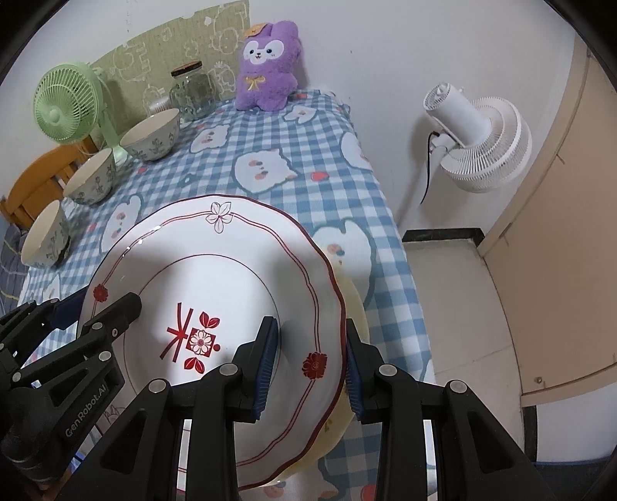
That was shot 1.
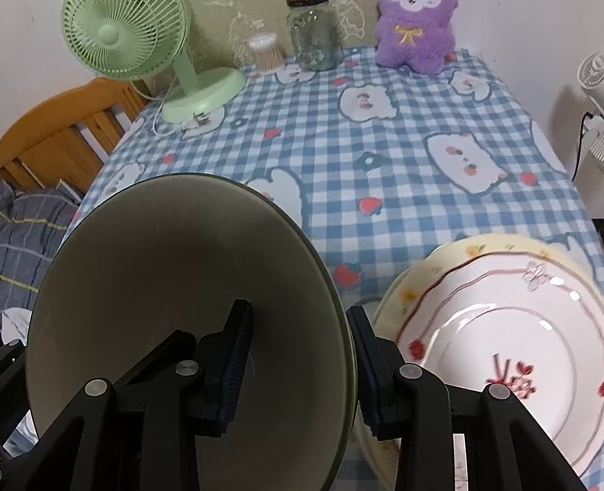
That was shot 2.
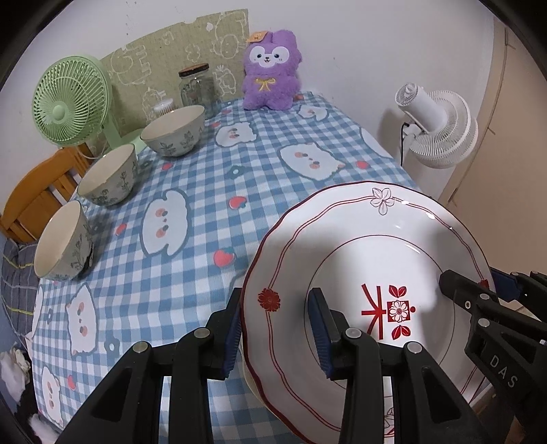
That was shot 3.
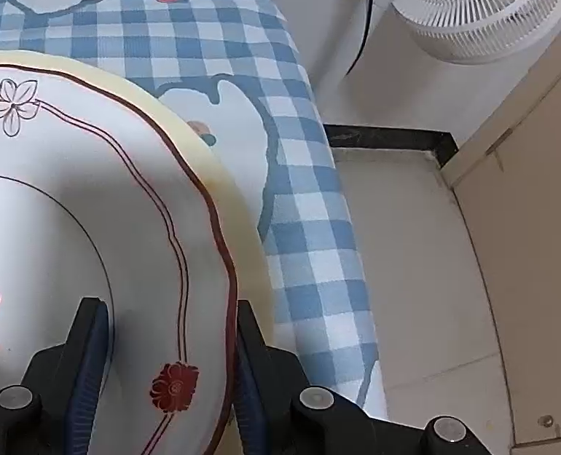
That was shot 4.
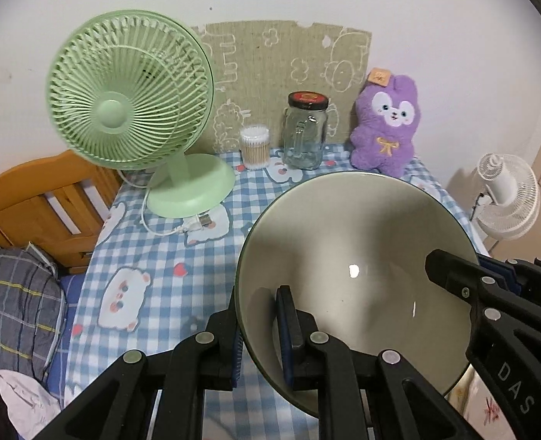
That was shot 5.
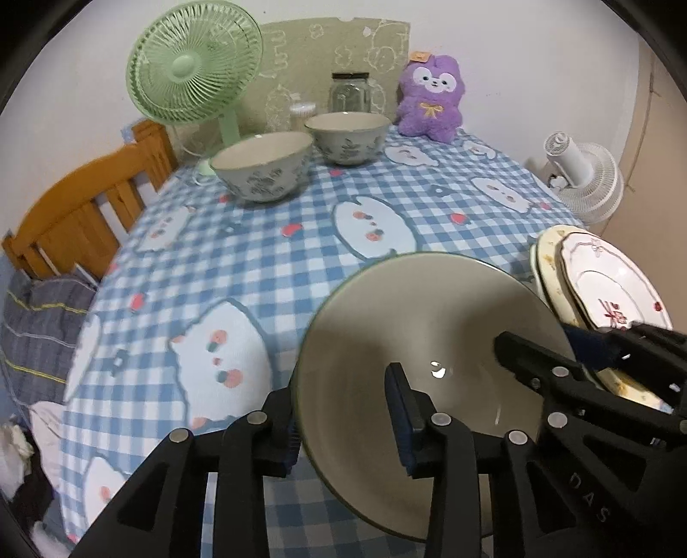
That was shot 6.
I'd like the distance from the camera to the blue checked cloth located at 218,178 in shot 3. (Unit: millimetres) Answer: 288 mm.
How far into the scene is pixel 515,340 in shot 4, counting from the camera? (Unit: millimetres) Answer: 1072 mm.
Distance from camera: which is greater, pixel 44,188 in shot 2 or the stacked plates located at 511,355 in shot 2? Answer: Pixel 44,188 in shot 2.
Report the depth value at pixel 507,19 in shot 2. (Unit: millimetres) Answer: 370 mm.
